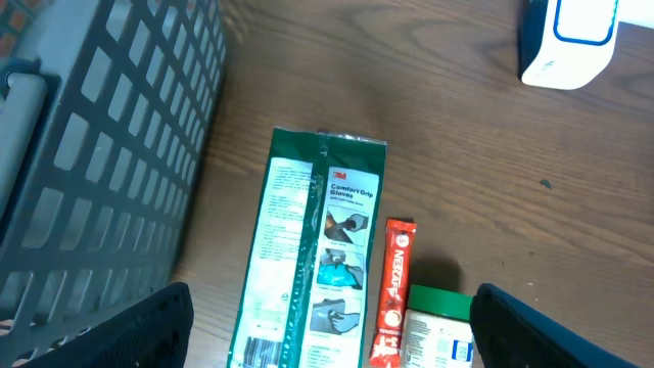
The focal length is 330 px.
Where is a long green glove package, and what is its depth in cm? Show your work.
Location: (300, 318)
Endpoints: (252, 246), (368, 260)
Size in the image = sqrt((368 - 252)^2 + (260 - 246)^2) = 117 px
Physical size ≈ 12.9 cm
Depth = focal length * physical size / size in the image = 330 * 12.9 / 117 = 36.4 cm
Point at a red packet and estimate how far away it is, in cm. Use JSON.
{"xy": [401, 230], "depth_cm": 38.0}
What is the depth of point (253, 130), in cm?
40.6
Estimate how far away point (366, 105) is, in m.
0.424
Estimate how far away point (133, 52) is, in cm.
18.5
